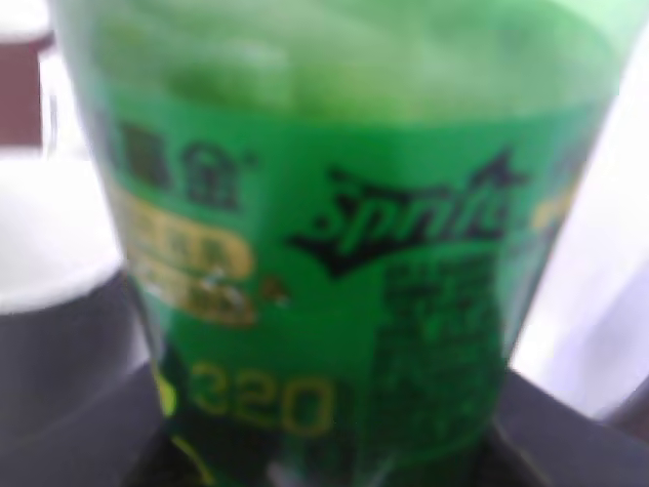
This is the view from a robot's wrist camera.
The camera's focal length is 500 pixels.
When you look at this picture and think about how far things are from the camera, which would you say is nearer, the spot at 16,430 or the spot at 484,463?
spot at 484,463

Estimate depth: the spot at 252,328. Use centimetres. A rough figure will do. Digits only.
6

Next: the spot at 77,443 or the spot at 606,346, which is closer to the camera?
spot at 77,443

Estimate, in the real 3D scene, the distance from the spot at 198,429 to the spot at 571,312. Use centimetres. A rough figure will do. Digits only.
18

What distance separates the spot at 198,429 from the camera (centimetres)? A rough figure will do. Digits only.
7

